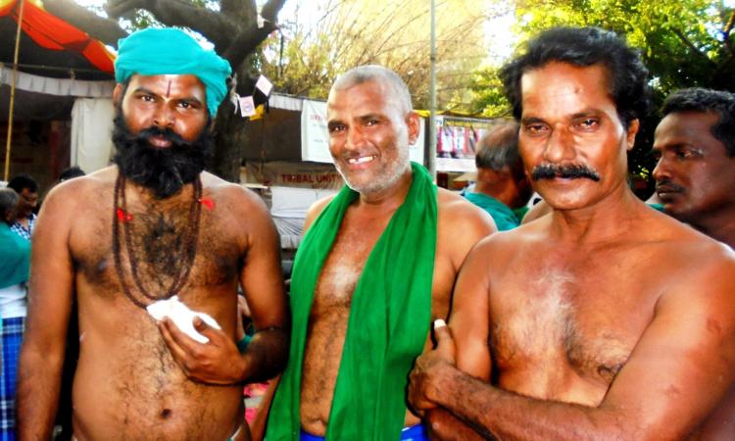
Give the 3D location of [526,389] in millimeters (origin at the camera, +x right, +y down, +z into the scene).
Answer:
(499, 530, 2033)

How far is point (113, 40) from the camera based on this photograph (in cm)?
903

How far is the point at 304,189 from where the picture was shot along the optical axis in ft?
39.8

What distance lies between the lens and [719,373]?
173 cm

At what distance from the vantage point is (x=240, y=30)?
9336mm

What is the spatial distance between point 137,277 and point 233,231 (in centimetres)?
42

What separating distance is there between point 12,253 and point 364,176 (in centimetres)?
317

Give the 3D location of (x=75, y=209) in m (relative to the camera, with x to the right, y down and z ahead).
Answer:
(-1.17, -0.05, 2.60)

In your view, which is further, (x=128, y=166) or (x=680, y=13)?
(x=680, y=13)

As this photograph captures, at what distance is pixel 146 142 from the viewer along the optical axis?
265 cm

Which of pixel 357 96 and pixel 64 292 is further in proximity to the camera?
pixel 357 96

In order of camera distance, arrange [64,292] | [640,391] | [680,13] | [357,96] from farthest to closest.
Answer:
[680,13]
[357,96]
[64,292]
[640,391]

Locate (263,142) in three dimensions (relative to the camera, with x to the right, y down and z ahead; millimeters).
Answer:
(-1981, -1479, 12312)

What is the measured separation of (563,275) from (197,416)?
4.85 ft

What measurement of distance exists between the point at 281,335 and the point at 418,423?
2.27ft

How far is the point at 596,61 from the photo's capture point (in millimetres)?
2053

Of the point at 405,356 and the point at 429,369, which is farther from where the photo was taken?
the point at 405,356

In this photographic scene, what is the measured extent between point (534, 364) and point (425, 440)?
0.87m

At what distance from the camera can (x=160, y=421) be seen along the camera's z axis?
2.46 meters

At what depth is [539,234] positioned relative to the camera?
7.45 ft

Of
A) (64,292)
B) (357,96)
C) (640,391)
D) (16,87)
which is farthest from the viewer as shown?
(16,87)

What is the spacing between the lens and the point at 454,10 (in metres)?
24.0

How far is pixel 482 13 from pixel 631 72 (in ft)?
72.7
